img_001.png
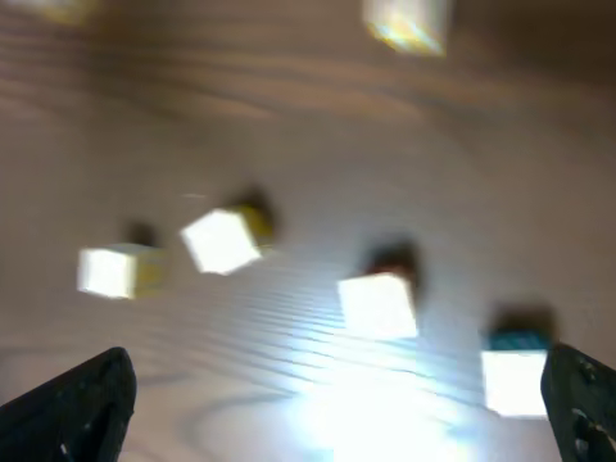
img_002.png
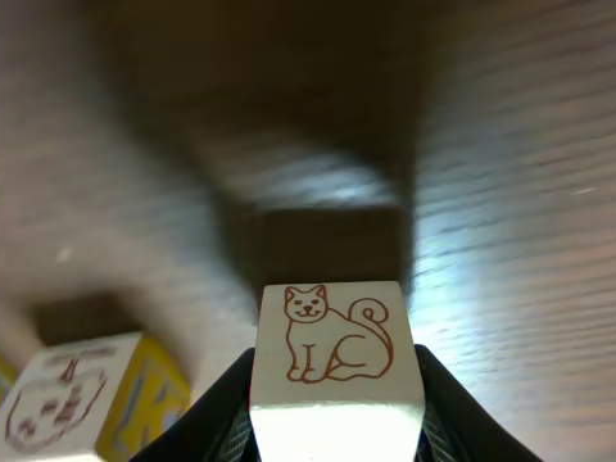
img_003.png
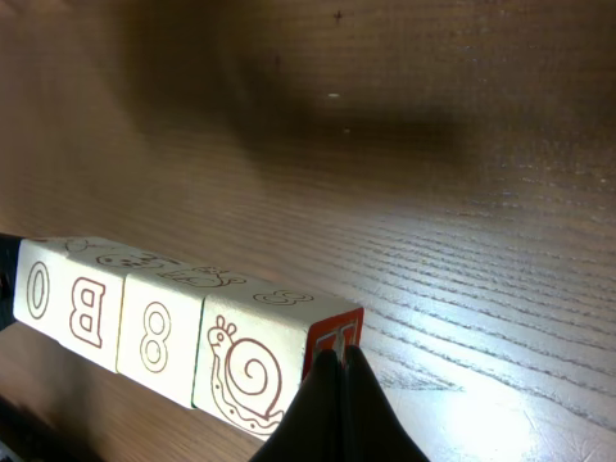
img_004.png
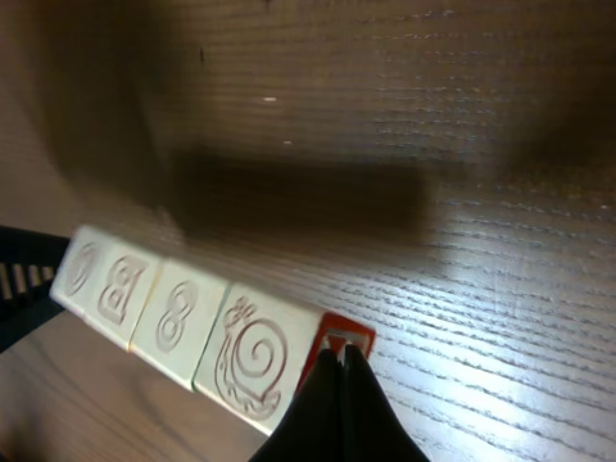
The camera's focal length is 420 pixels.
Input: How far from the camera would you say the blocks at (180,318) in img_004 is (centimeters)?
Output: roughly 12.7 centimeters
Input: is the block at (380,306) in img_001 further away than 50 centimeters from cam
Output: no
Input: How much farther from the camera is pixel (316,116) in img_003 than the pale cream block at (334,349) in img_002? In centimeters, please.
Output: 11.8 centimeters
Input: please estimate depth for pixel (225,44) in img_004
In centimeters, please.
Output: roughly 16.5 centimeters
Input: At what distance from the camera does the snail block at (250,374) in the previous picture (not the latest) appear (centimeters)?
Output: roughly 10.5 centimeters
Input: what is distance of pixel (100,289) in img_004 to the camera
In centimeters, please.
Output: roughly 14.9 centimeters
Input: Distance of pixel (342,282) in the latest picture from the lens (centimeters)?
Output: roughly 16.2 centimeters
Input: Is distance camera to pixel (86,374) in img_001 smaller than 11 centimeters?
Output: yes
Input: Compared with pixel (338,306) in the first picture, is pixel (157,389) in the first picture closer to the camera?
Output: no
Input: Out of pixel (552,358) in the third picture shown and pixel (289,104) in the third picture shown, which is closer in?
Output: pixel (552,358) in the third picture shown
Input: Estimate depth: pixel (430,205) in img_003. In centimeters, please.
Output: roughly 17.9 centimeters
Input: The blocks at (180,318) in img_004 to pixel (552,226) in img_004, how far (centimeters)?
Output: roughly 11.5 centimeters
